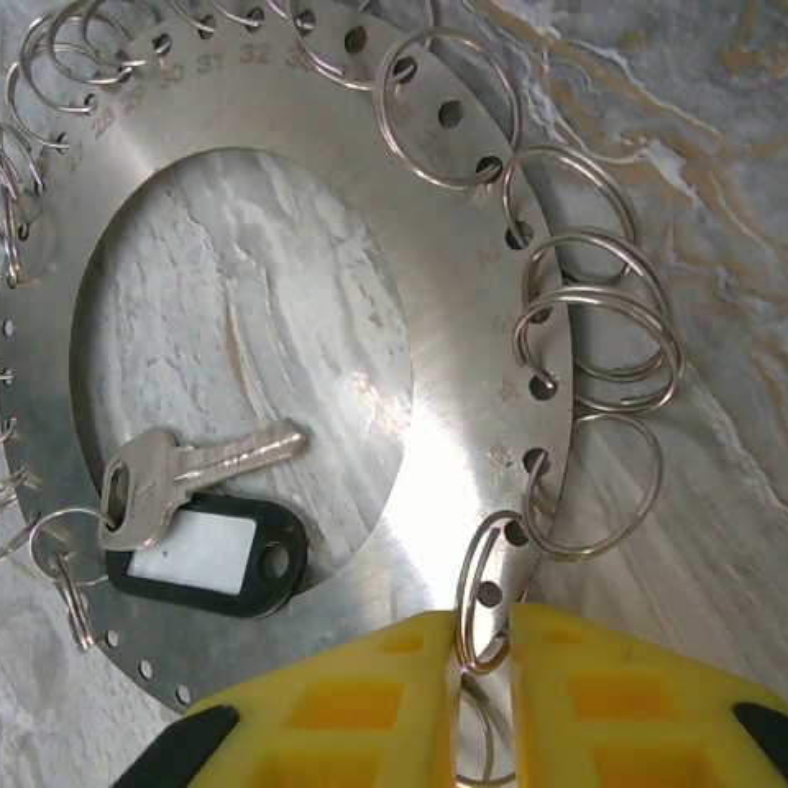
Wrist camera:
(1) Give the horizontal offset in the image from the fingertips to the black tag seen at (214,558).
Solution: 0.052 m to the left
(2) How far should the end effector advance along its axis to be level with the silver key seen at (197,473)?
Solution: 0.041 m
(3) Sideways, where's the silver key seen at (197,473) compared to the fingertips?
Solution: 0.057 m to the left
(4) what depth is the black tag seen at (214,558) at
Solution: 0.124 m
